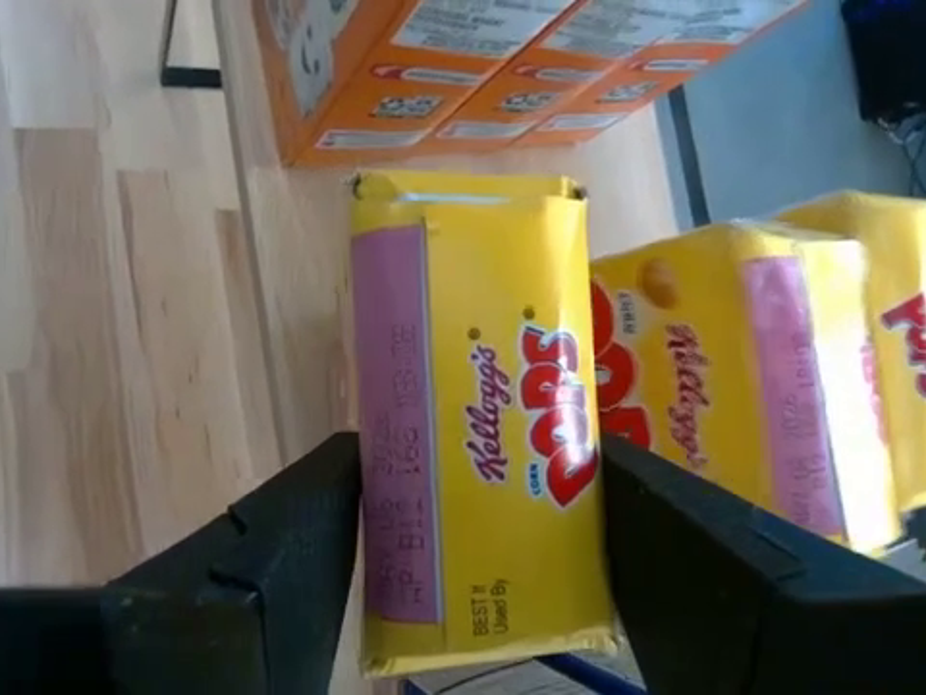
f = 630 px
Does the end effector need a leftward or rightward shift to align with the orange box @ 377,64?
left
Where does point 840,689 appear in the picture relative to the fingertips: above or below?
below
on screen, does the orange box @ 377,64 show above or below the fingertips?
above
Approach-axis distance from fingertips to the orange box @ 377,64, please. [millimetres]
68 mm
